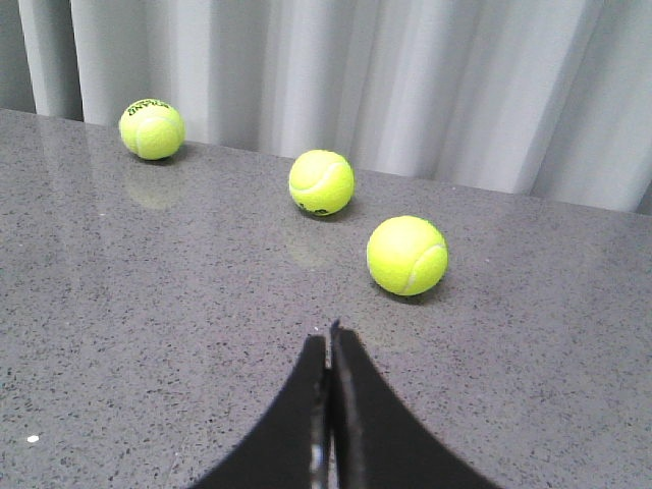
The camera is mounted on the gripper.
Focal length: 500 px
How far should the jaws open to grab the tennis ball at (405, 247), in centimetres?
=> 6.5 centimetres.
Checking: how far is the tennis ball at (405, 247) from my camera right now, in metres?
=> 0.398 metres.
